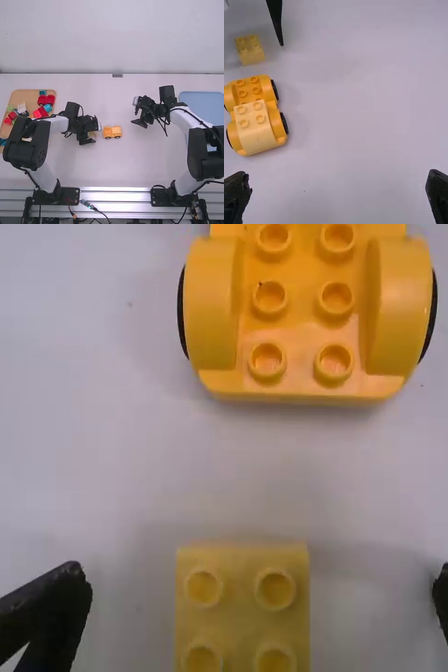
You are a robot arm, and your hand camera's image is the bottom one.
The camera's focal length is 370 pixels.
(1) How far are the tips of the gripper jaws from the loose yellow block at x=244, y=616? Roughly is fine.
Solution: 13 mm
